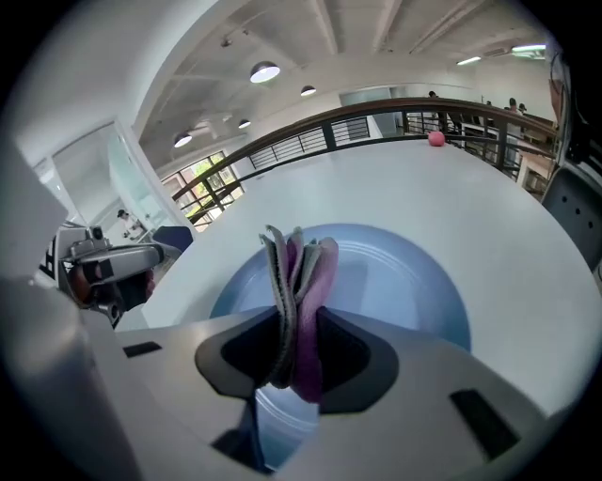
Question: Please tell me the depth of the purple-grey cloth as seen from the camera. In centimeters, please. Round it.
Answer: 10 centimetres

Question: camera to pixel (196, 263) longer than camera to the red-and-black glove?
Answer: can't see any red-and-black glove

